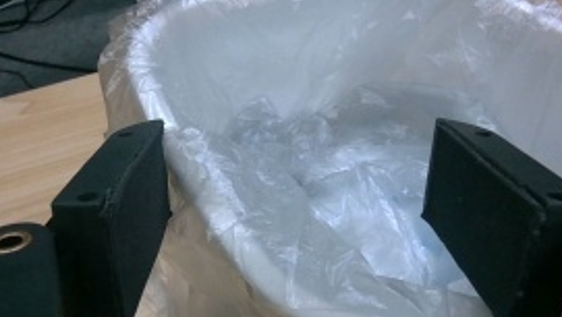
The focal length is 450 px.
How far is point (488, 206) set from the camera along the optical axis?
0.086 m

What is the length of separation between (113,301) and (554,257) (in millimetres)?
73

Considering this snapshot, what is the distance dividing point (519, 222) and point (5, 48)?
5.576 ft

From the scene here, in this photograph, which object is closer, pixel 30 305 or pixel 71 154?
pixel 30 305

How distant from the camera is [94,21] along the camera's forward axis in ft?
5.102

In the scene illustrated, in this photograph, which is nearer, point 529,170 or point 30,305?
point 30,305

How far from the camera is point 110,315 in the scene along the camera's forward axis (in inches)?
2.95

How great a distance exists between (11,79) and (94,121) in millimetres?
1246

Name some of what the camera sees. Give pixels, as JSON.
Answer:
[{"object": "crinkled liner", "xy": [343, 179]}]

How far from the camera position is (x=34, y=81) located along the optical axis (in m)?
1.331

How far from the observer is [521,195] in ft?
0.252

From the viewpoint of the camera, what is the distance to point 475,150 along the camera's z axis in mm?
92

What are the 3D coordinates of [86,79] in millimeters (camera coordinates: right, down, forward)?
(-156, -63, 352)

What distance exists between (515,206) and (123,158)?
0.071 metres

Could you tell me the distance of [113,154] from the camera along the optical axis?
0.285 ft

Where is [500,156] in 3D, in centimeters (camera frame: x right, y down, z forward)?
(4.3, 0.0, 8.9)

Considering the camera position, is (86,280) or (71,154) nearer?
(86,280)

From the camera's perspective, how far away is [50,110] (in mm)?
327
